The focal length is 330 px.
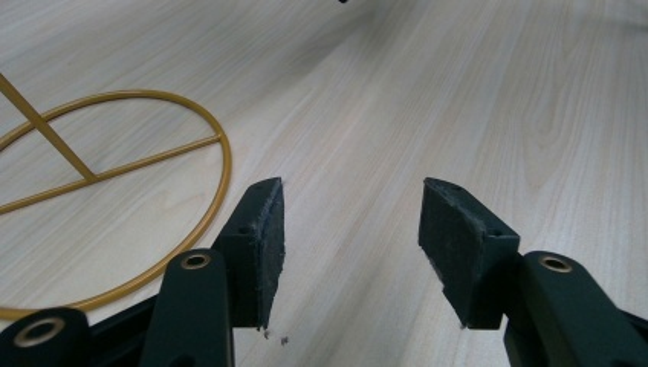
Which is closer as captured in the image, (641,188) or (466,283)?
(466,283)

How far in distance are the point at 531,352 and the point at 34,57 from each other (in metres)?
0.378

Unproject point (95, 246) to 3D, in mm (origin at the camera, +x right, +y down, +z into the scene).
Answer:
(-122, 34, 176)

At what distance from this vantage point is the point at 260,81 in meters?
0.255

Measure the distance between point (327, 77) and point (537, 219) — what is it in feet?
0.563

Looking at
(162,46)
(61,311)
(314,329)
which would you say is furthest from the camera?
(162,46)

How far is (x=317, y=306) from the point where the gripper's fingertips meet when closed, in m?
0.068

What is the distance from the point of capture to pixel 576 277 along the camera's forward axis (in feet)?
0.208

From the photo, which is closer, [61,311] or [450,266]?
[61,311]

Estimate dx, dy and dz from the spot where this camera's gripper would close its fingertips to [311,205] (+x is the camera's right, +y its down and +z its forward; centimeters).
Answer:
(-1.7, 0.5, 7.7)

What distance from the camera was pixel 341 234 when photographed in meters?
0.179

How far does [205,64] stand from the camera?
0.268 metres

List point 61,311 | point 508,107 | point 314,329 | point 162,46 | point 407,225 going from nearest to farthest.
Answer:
point 61,311, point 314,329, point 407,225, point 508,107, point 162,46

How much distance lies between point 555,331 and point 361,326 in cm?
10.8

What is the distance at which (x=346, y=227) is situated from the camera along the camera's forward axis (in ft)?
0.596

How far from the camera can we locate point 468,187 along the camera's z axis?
0.646 feet

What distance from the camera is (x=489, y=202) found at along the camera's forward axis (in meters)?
0.190

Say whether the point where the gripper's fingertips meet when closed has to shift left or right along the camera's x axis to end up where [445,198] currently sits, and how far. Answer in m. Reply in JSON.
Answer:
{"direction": "right", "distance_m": 0.023}

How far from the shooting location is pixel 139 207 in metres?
0.190

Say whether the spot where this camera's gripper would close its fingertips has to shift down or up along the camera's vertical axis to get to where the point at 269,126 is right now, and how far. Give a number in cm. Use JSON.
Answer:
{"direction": "up", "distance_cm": 4.7}

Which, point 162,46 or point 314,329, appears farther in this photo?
point 162,46

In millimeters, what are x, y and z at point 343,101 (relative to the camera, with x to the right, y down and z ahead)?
(14, -60, 241)

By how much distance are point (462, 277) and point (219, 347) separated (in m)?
0.057

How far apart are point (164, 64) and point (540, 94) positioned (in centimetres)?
29.4

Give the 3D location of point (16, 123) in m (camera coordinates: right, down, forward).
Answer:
(-0.215, -0.042, 0.230)

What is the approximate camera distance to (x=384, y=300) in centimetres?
15.9

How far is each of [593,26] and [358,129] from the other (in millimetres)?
260
